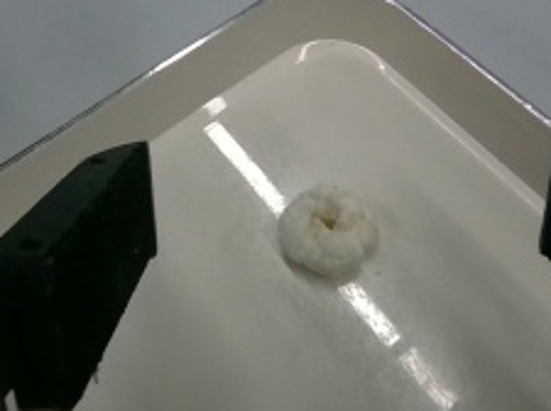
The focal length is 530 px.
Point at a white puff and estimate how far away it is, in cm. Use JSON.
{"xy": [329, 226], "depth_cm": 12.5}
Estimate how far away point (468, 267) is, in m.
0.129
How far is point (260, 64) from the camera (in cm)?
16.4
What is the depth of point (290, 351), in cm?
12.3
